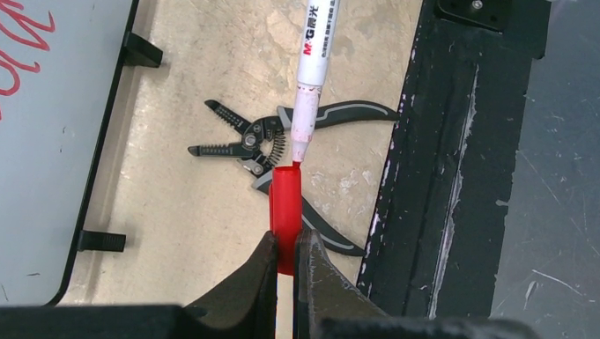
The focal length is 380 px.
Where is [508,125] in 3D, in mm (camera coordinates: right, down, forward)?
(187, -39, 330)

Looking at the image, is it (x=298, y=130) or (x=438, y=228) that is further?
(x=438, y=228)

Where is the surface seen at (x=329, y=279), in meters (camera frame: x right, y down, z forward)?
(0.008, 0.029, 0.098)

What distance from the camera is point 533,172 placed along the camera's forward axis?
0.323 metres

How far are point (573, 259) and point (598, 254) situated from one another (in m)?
0.025

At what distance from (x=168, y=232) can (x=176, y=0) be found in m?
0.199

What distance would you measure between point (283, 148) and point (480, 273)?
7.55 inches

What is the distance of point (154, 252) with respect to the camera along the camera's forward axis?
291mm

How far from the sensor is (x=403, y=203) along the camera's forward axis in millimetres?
312

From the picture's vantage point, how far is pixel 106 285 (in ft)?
0.929

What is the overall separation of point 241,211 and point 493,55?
0.268m

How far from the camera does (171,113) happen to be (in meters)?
0.313

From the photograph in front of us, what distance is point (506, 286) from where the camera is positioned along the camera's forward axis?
301mm

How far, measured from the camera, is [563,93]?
0.341 metres

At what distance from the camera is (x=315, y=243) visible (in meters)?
0.133

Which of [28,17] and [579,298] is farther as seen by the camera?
[579,298]

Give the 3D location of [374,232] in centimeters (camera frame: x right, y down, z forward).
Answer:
(6.0, 5.1, 30.6)

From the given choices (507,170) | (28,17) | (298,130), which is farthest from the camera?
(507,170)

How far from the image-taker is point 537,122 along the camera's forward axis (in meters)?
0.332

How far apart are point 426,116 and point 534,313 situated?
0.186 meters

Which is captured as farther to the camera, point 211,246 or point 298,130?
point 211,246

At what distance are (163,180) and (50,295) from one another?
10.5 centimetres

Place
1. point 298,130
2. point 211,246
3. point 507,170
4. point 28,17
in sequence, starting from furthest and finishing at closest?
point 507,170 → point 211,246 → point 28,17 → point 298,130
